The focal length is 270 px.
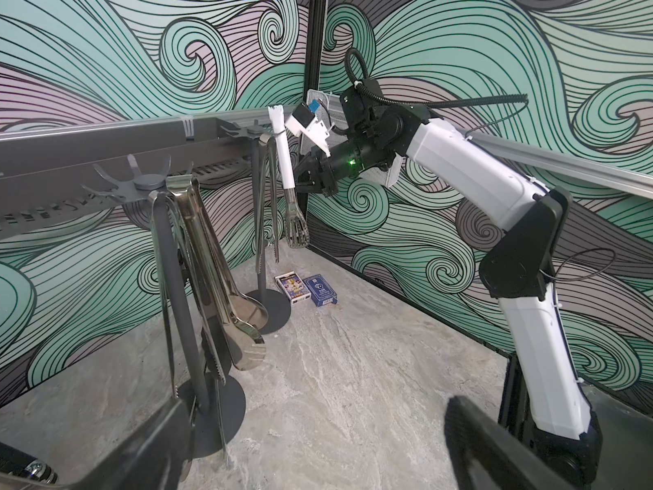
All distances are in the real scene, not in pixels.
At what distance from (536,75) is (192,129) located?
0.635 metres

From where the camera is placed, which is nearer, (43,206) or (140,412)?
(43,206)

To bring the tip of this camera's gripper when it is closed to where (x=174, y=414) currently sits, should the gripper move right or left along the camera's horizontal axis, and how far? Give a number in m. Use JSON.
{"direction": "left", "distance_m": 0.044}

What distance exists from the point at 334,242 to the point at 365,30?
0.552m

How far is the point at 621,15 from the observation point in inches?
16.98

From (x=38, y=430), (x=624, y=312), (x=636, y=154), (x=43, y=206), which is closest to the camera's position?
(x=43, y=206)

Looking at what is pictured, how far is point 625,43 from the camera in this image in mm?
440

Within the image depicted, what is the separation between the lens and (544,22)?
0.478 meters

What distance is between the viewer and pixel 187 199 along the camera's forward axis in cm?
24.8

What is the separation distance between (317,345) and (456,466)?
56.7 centimetres

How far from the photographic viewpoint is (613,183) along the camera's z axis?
1.593 ft

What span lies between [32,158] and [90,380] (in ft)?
1.245

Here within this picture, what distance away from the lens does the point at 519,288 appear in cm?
36.5

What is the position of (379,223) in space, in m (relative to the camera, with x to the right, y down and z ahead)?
(0.156, -0.059, 0.821)

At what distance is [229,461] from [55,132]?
0.530 meters

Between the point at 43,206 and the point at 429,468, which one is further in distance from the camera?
the point at 429,468

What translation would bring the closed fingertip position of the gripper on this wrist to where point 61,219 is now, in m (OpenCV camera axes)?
(-0.315, -0.081, 0.223)

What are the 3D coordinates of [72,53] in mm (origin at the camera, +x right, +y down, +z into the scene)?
(-360, -255, 380)

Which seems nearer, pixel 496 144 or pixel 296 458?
pixel 296 458

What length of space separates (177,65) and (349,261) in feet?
2.203

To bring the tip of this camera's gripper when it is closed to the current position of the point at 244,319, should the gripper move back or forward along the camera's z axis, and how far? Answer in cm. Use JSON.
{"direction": "forward", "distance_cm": 24.6}

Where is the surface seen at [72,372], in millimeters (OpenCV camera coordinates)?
(-487, 228, 502)

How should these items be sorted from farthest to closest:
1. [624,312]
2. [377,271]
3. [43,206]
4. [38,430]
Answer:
[377,271] > [624,312] > [38,430] > [43,206]

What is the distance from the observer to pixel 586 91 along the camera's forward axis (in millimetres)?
484

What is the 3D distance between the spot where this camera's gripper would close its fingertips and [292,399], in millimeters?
492

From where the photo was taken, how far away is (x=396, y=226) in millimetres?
796

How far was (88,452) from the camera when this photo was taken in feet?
1.353
